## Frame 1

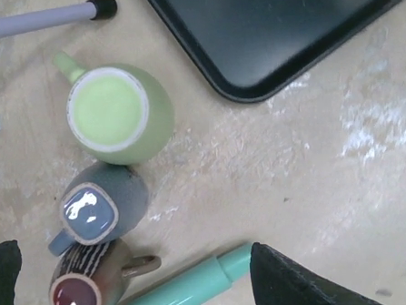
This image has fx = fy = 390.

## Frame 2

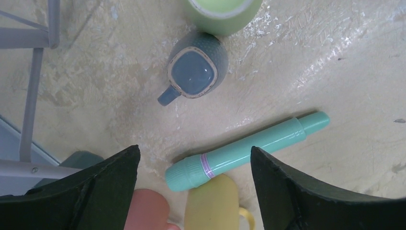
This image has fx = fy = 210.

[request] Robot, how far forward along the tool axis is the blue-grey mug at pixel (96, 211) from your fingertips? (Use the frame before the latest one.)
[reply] Around 9.6 centimeters to go.
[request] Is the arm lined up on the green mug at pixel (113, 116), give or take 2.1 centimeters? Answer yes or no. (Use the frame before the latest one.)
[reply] no
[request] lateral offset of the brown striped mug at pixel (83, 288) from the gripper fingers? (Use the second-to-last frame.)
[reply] 4.7 centimeters to the left, more or less.
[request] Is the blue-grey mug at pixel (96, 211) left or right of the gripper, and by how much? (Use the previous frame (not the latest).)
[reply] Estimate: 3.5 centimeters to the left.
